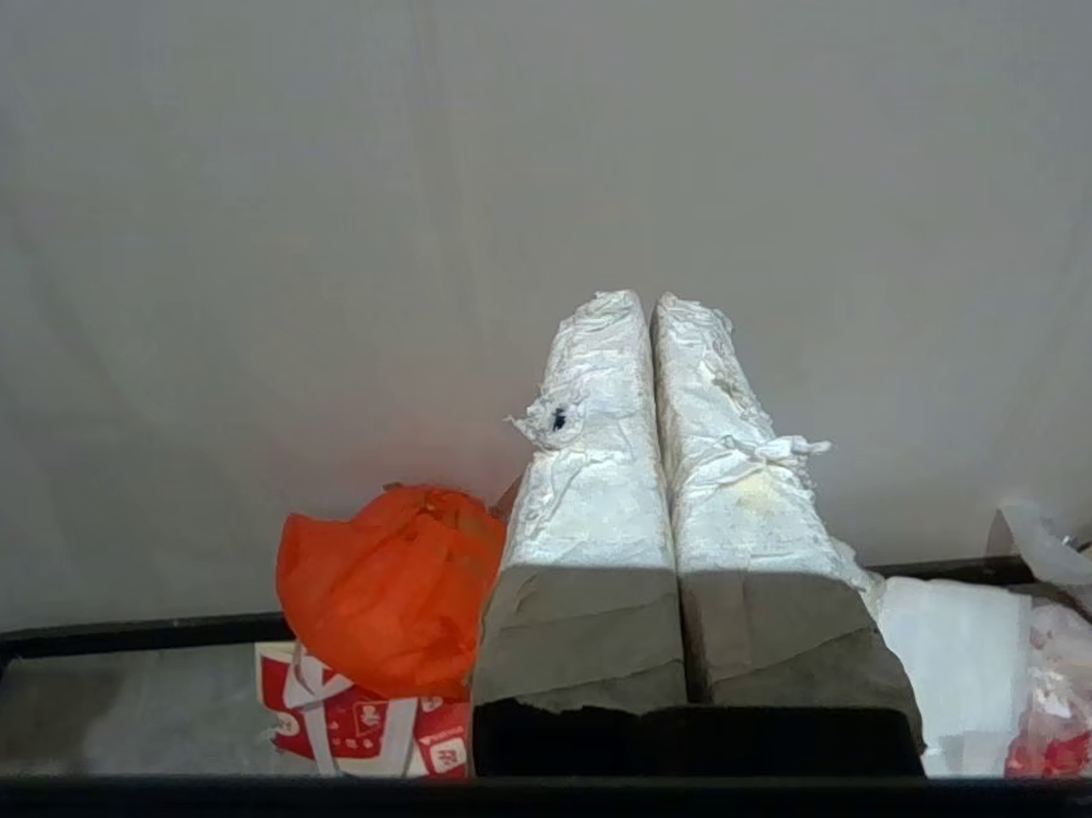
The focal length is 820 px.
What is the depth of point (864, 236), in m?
0.671
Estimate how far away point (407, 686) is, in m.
0.677
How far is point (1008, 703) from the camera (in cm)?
74.0
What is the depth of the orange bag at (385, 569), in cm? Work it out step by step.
True size ≈ 18.4 cm
Endpoints: (357, 684), (406, 487)
Size in the image = √((406 − 357)² + (684 − 487)²) = 203 px
Depth = focal length × true size ÷ size in the image = 820 × 18.4 ÷ 203 = 74.3 cm
